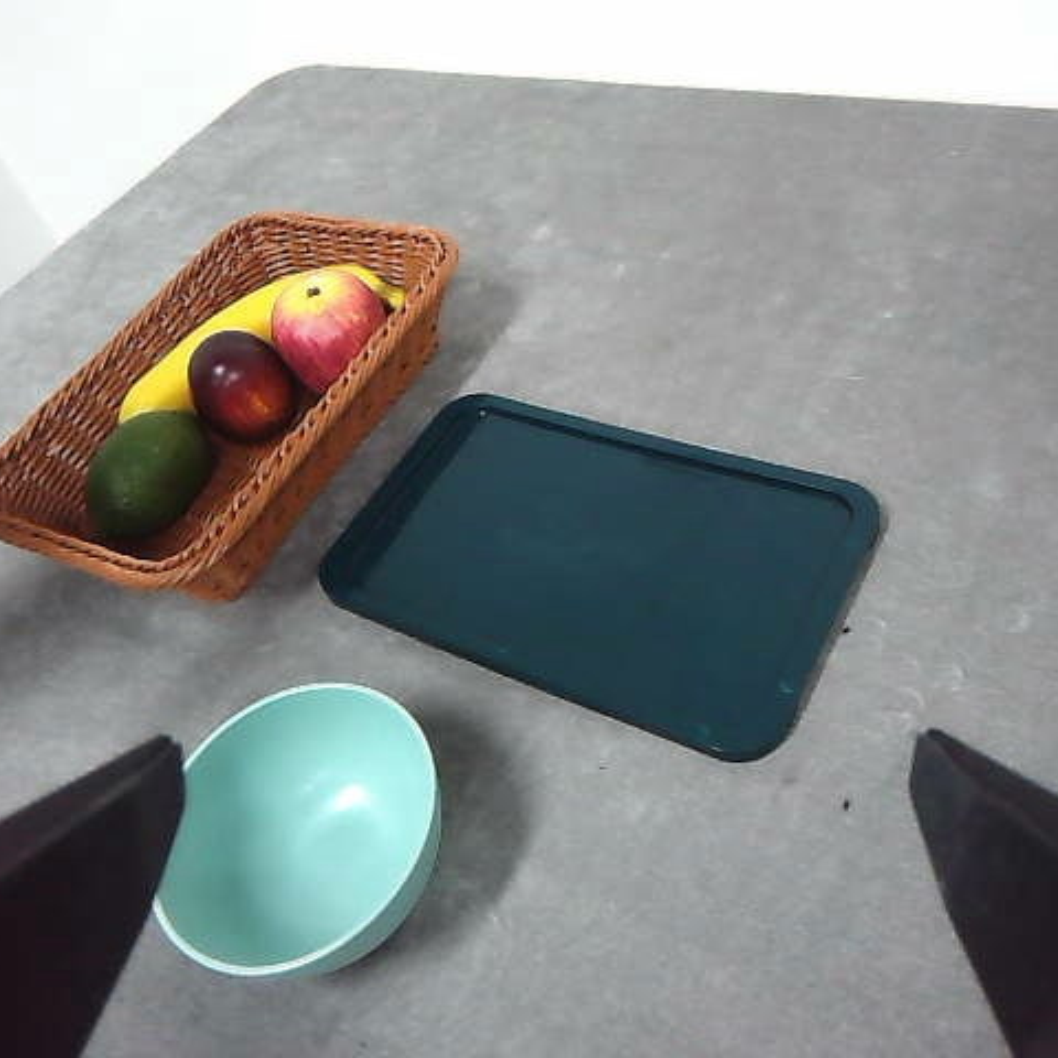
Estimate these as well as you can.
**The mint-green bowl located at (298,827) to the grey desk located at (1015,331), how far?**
Approximately 45.5 cm

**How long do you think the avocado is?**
Approximately 8.1 cm

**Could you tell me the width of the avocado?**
Approximately 5.7 cm

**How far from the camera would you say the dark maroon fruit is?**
Approximately 57.6 cm

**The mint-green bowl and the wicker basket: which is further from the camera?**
The wicker basket

